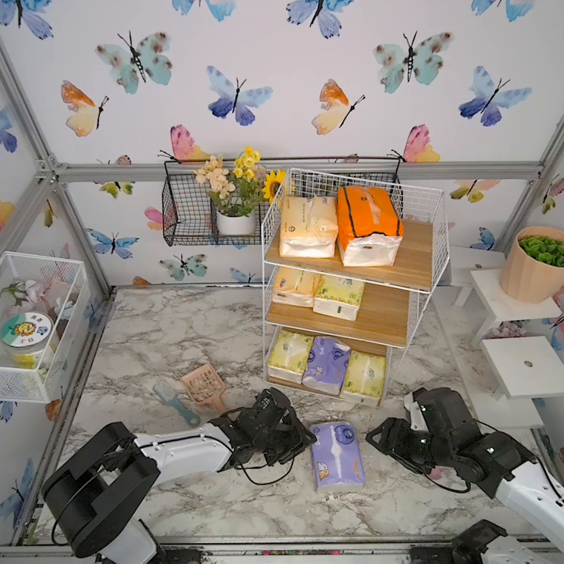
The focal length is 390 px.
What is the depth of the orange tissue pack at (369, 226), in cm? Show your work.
Endpoints: (334, 226), (404, 226)
Physical size ≈ 11.6 cm
Size in pixels = 404 - 334 = 70 px
Depth = focal length * physical size / size in pixels = 390 * 11.6 / 70 = 64.6 cm
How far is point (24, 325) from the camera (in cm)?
67.0
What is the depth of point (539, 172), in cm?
94.4
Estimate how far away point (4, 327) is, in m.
0.66
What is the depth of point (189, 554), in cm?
76.9
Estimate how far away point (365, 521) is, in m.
0.81
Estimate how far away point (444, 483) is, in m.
0.86
